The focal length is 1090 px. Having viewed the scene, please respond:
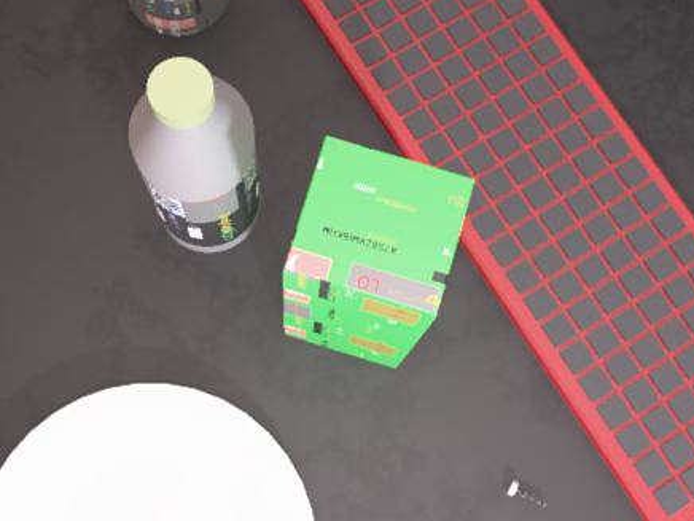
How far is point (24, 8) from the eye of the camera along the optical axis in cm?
70.1

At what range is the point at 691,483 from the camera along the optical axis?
0.640 m

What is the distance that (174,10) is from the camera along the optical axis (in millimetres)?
660

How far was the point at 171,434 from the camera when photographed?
0.637m

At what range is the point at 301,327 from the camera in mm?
619

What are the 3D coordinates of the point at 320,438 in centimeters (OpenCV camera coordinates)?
(-1.6, 10.6, 65.1)

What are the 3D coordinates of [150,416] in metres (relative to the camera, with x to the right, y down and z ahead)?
(-0.115, 0.091, 0.635)

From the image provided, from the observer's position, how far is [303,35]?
2.318 feet

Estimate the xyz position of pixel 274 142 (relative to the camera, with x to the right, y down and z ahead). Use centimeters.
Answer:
(-4.6, -7.5, 69.0)

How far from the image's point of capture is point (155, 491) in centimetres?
63.5

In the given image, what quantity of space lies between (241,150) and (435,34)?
20.8 centimetres

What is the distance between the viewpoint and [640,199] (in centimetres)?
67.6

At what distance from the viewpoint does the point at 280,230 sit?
67.7 cm

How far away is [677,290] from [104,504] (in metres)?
0.363
